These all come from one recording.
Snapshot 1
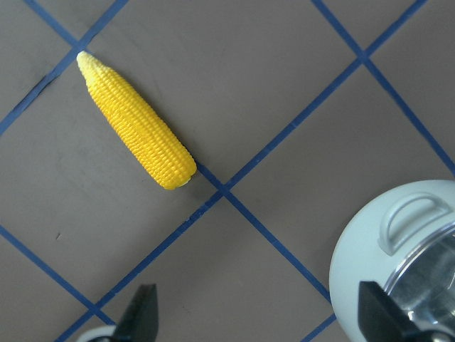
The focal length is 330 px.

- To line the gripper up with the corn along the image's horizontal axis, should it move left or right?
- left
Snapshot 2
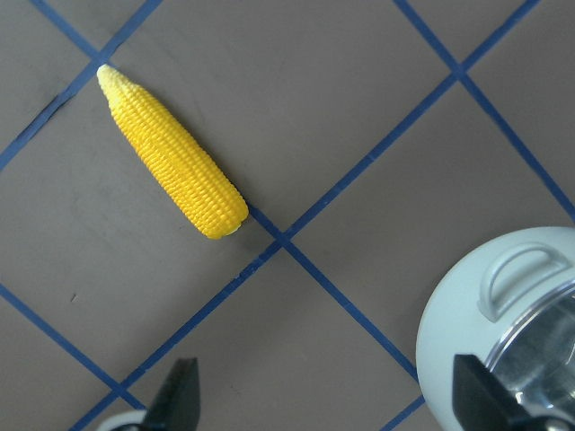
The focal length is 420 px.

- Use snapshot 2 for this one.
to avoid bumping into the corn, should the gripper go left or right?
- right
